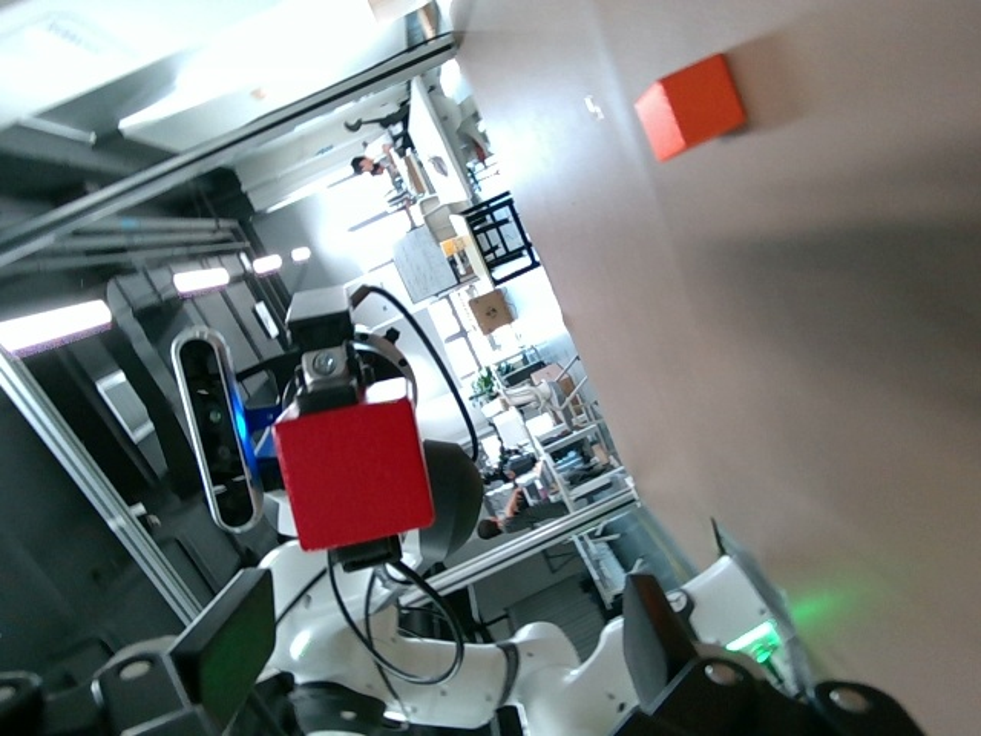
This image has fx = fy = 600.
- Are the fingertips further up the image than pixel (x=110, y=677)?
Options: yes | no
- yes
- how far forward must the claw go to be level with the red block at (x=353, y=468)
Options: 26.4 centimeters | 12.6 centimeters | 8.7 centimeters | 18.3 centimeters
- 8.7 centimeters
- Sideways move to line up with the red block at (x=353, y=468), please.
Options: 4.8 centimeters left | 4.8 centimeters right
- 4.8 centimeters left
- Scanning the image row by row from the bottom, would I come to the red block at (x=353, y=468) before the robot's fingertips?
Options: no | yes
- no
